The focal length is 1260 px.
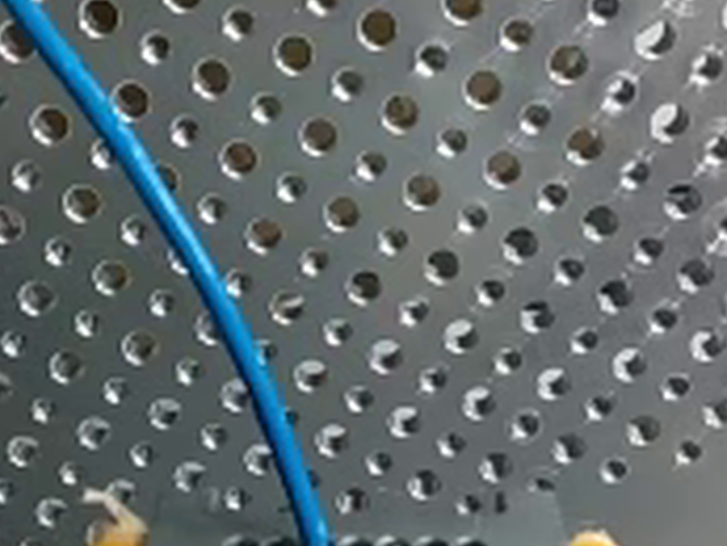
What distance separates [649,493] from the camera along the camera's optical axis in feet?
1.121

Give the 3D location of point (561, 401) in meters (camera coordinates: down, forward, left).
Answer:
(0.034, 0.331, -0.052)

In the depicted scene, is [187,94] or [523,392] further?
[523,392]

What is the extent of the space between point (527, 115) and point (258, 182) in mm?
66

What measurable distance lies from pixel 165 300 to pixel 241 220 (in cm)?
3.1

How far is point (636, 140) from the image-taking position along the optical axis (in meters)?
0.306

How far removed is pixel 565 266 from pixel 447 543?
0.213 meters

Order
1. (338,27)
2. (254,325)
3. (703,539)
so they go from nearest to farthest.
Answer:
(338,27) → (254,325) → (703,539)

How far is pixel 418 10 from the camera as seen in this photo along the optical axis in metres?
0.294

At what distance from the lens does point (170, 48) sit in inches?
11.65

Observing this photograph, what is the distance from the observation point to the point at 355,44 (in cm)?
29.7

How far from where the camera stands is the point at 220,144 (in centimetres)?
30.4

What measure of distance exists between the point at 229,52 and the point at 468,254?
7.6 centimetres

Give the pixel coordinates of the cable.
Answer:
(149, 178)

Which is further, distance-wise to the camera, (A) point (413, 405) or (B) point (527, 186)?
(A) point (413, 405)

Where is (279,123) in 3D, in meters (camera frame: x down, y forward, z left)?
(-0.035, 0.303, 0.020)

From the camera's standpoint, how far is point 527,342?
1.064 feet

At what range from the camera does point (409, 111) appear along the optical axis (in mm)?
306
